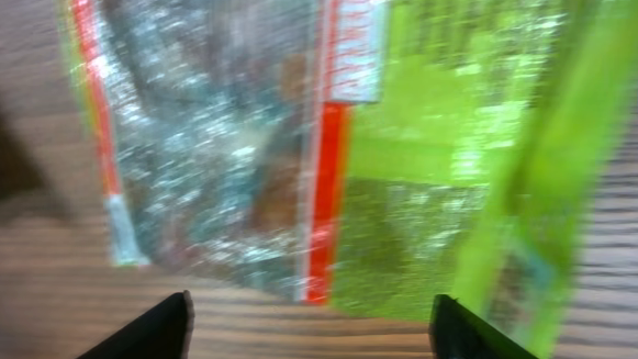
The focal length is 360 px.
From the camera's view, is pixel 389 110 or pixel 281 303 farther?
pixel 281 303

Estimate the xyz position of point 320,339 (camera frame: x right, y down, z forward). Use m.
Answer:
(0.000, 0.073, 0.162)

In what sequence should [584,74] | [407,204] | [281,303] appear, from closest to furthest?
[584,74]
[407,204]
[281,303]

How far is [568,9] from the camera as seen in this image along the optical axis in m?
0.099

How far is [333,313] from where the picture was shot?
0.507 ft

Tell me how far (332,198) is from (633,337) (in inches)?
4.82

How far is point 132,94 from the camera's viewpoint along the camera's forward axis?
0.133m

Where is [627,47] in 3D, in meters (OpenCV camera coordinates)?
(0.086, -0.037, 0.100)

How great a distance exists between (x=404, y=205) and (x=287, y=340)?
88 millimetres

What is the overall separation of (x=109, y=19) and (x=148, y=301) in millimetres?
127

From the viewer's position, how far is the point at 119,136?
14.1 cm

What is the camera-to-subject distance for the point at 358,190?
13.1 centimetres

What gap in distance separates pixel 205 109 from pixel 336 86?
49 mm

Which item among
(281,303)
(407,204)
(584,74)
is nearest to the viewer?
(584,74)

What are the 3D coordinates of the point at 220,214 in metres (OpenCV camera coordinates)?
(-0.041, 0.014, 0.146)

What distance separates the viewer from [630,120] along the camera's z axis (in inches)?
4.20

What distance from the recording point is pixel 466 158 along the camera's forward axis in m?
0.119

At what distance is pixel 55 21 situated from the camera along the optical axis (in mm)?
127

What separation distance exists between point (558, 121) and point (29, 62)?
0.626ft

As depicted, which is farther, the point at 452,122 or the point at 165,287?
the point at 165,287

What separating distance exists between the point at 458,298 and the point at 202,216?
10.8 centimetres

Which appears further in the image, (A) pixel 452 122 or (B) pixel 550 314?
(B) pixel 550 314

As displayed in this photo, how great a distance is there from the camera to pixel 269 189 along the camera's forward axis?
0.450 ft
